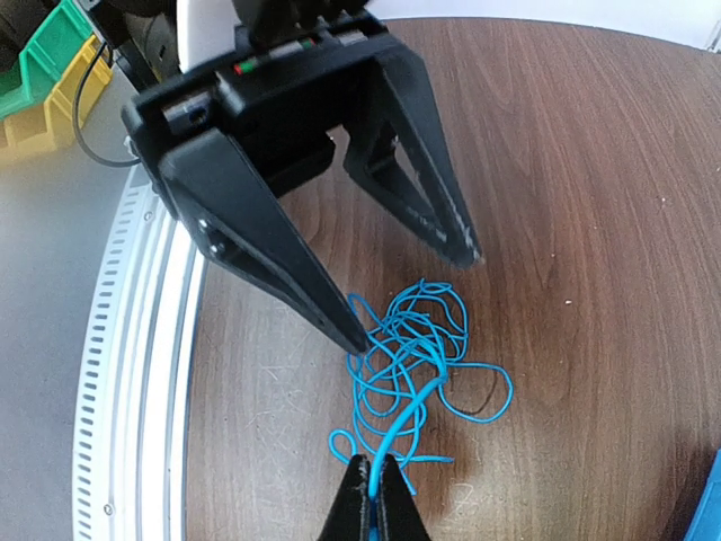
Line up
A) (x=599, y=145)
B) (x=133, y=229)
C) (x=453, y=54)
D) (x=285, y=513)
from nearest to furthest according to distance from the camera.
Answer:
(x=285, y=513) < (x=599, y=145) < (x=133, y=229) < (x=453, y=54)

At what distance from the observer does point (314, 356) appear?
10.45 inches

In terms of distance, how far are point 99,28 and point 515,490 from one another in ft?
1.22

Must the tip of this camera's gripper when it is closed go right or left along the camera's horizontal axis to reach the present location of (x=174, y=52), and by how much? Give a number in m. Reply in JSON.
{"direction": "left", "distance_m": 0.073}

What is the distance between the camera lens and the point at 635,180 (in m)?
0.28

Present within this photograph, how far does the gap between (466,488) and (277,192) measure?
0.21 metres

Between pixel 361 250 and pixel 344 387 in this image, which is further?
pixel 361 250

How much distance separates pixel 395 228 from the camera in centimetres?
29.5

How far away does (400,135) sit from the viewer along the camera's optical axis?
12.9 centimetres

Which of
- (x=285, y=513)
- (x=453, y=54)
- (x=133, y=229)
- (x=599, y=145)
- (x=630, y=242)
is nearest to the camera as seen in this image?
(x=285, y=513)

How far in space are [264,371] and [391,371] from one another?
92mm

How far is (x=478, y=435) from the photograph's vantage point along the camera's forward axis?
0.23m

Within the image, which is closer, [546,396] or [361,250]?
[546,396]

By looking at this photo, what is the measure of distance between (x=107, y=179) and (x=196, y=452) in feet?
1.04

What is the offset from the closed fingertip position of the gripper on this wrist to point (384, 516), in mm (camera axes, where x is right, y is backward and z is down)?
(2, 29, -6)

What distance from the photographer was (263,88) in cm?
10.5

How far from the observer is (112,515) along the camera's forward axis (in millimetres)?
226

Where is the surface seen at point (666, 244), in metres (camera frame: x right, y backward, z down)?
(0.259, -0.259, -0.021)

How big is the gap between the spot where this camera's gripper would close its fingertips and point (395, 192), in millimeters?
109

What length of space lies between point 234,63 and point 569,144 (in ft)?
1.01

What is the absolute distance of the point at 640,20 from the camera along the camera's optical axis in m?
0.39

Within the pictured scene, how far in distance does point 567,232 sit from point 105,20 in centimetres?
34.3

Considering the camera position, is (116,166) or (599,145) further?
(116,166)

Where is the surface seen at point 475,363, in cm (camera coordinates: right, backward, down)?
(7.5, -24.9, 6.5)

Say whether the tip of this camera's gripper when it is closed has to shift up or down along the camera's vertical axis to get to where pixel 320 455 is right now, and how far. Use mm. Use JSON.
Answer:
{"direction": "down", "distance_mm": 73}

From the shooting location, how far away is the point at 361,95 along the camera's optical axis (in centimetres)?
13.6

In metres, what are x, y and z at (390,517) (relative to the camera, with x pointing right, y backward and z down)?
(0.005, -0.063, 0.048)
